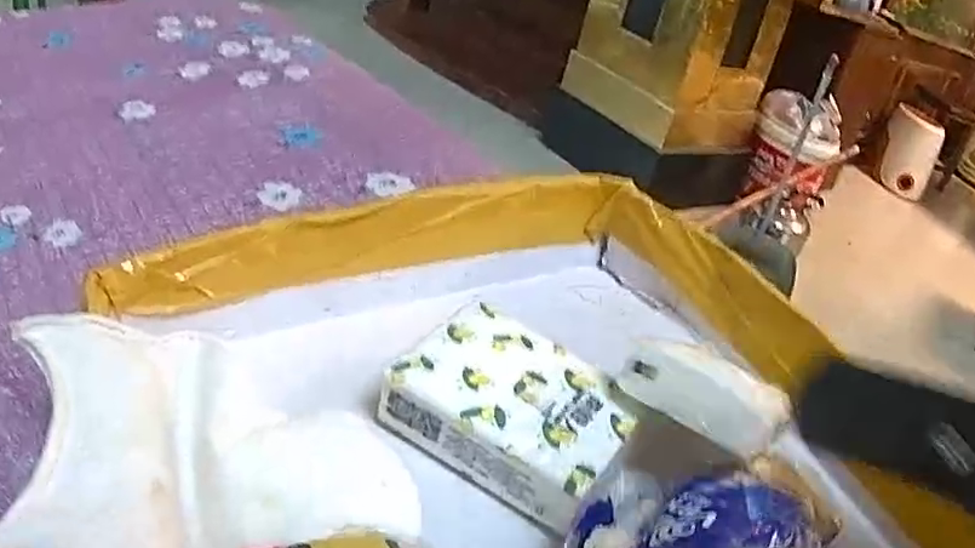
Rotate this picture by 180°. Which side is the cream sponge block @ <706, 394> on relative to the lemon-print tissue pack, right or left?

Left.

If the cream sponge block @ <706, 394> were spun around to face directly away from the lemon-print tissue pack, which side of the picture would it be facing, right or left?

Right.

